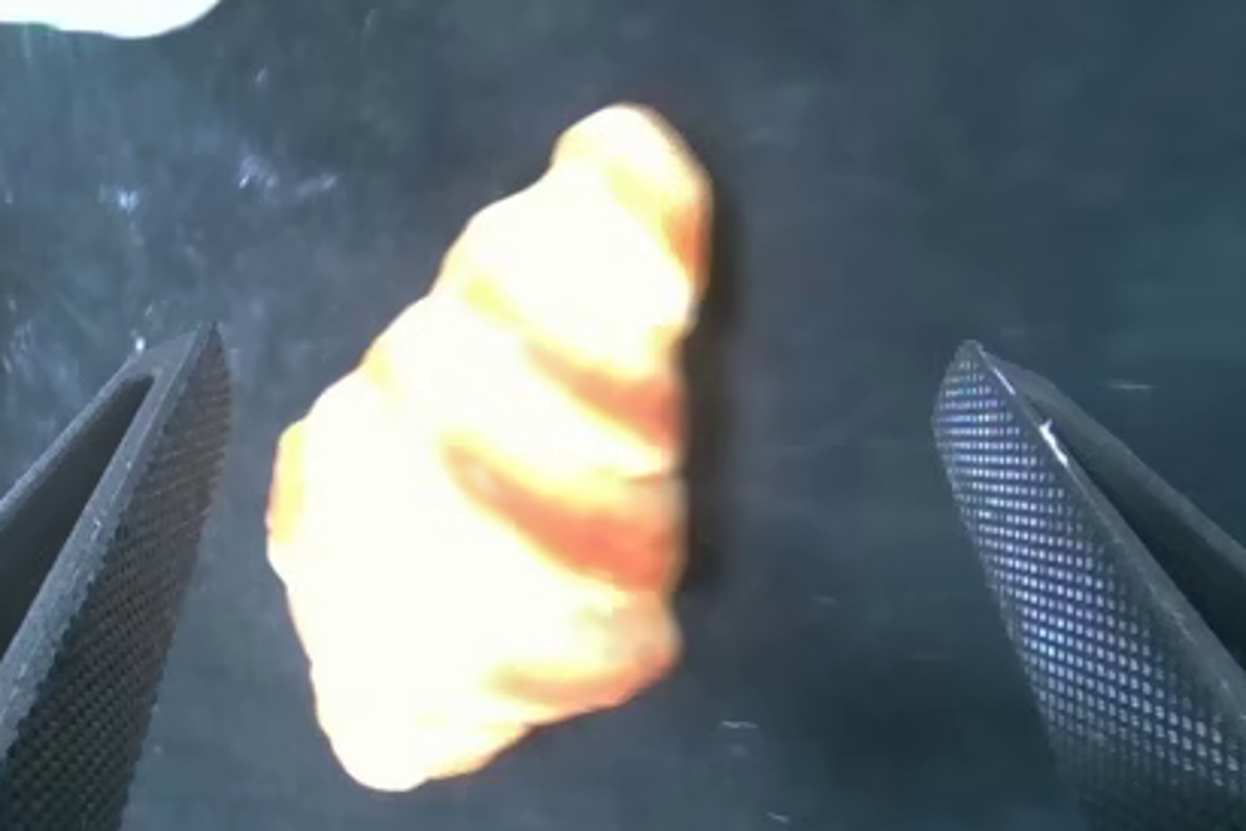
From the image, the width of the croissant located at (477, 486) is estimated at eight centimetres.
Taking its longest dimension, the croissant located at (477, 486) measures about eleven centimetres.
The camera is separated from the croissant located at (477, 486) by seventeen centimetres.
